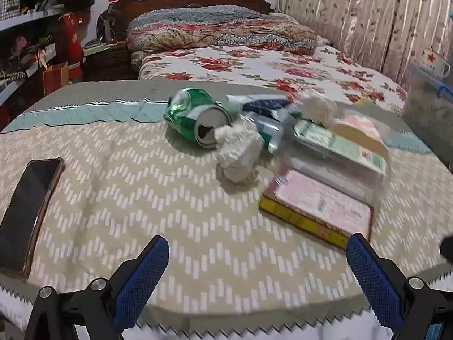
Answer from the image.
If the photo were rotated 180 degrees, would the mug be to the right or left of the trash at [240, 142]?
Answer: left
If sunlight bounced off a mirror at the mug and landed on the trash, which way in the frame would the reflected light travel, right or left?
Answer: left
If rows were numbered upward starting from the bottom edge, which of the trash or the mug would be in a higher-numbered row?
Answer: the mug
